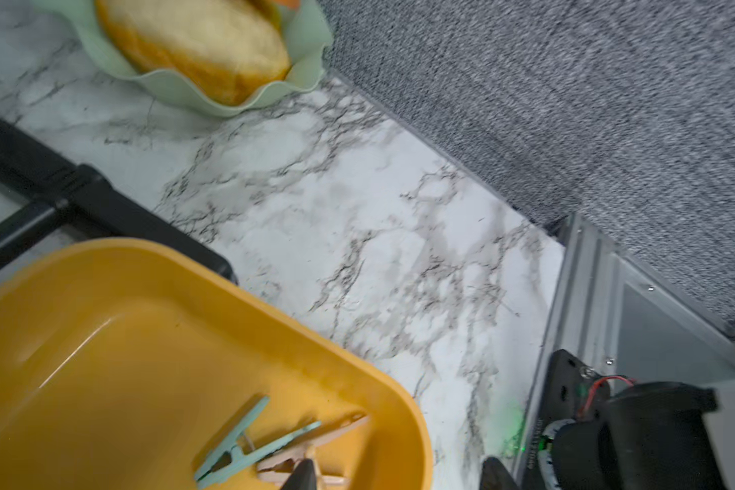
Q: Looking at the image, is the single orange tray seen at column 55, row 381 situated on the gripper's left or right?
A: Left.
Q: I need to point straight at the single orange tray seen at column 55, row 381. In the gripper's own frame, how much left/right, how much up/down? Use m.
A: Left: 0.198 m, down: 0.050 m.
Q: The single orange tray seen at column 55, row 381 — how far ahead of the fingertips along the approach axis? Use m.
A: 0.089 m.
